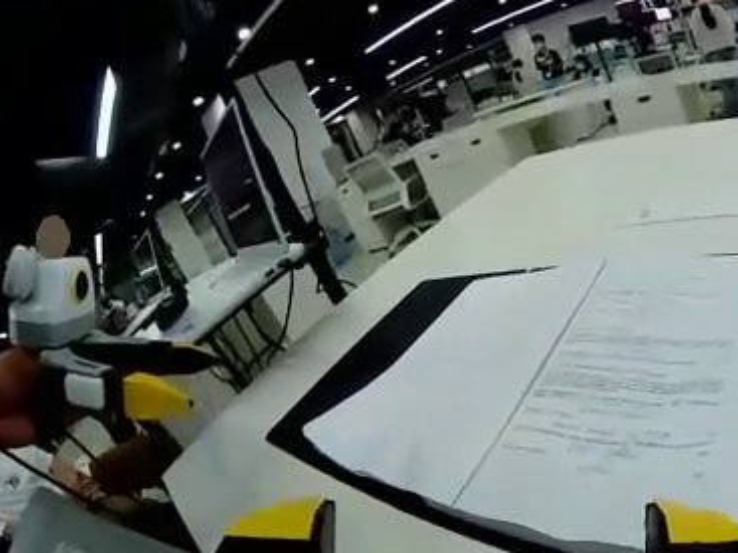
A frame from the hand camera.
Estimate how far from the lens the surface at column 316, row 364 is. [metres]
0.564 metres
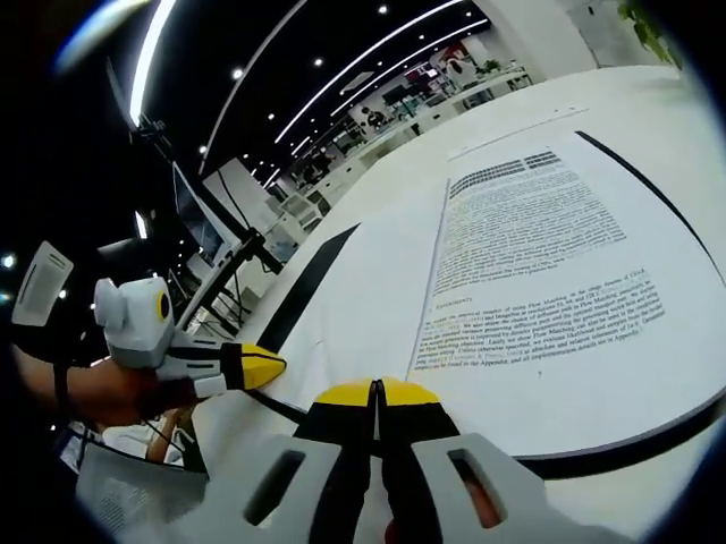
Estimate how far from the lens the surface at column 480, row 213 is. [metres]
0.183 metres
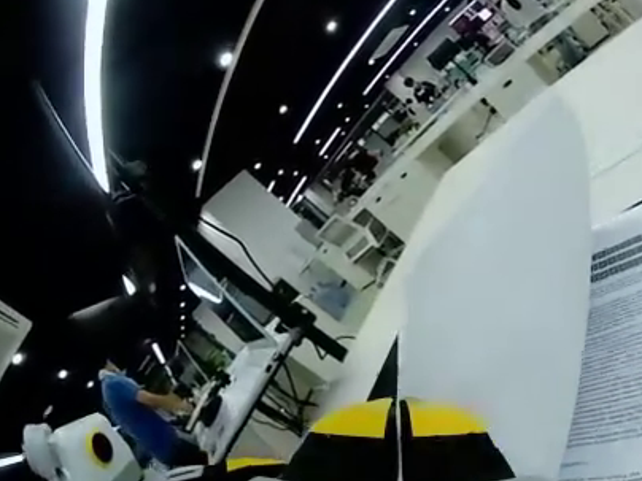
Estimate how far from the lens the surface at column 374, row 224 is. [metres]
3.316 metres
